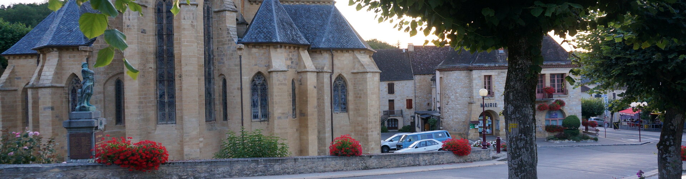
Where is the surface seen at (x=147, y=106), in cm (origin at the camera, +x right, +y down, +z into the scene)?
(-758, 67, 1644)

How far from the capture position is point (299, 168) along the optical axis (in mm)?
12398

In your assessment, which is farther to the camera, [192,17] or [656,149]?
[656,149]

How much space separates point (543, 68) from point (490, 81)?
388 centimetres

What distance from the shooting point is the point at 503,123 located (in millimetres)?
31297

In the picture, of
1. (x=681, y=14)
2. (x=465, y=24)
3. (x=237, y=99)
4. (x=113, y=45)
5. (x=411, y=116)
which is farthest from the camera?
(x=411, y=116)

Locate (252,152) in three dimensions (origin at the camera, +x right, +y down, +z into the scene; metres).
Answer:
(-2.69, 1.86, 12.55)

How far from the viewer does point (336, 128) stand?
2159 cm

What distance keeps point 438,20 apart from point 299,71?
13.7 metres

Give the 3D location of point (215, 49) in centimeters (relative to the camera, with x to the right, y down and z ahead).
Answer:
(-557, -172, 1848)

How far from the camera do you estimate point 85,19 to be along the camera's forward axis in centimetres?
241

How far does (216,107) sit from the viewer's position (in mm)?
18469

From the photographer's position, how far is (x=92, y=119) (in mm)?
11562

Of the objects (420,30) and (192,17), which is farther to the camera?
(192,17)

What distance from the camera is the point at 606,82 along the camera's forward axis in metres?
11.0

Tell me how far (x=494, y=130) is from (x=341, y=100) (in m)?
16.5

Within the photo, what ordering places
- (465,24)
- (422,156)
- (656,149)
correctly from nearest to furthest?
1. (465,24)
2. (422,156)
3. (656,149)

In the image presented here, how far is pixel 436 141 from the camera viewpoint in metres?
22.2

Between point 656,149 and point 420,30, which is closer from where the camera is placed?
point 420,30

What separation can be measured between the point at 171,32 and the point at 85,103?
6.00m

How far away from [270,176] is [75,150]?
524cm

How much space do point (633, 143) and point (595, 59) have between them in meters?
22.1

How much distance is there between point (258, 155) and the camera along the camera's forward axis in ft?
41.2
